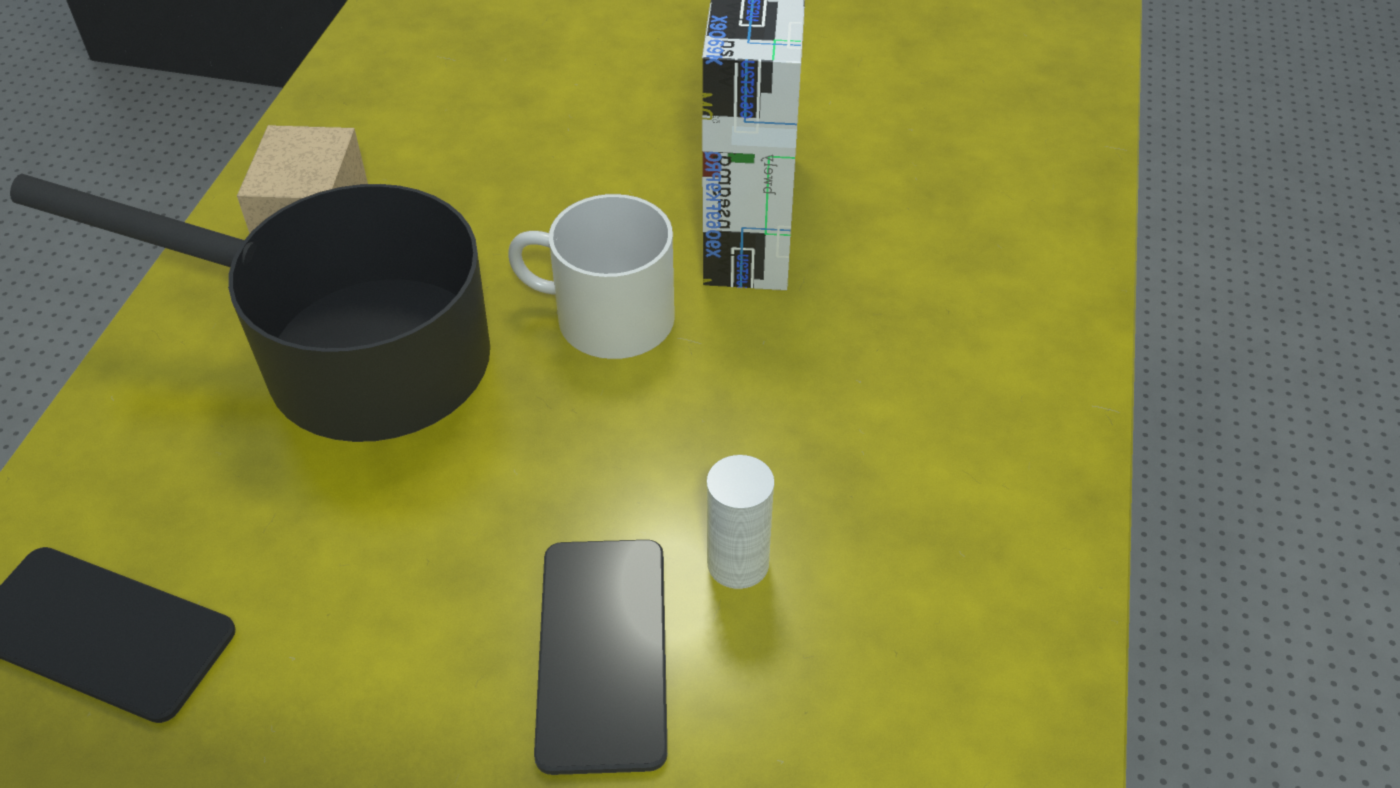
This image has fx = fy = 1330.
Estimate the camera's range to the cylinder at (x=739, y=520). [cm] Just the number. 80.2
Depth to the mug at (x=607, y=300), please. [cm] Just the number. 94.7
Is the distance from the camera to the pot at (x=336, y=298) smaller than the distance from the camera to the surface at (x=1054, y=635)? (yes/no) No.
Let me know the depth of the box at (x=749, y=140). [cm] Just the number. 93.4
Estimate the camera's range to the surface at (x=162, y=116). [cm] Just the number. 227.8
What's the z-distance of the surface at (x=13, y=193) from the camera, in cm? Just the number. 93.7
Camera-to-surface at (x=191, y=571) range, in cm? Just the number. 86.7
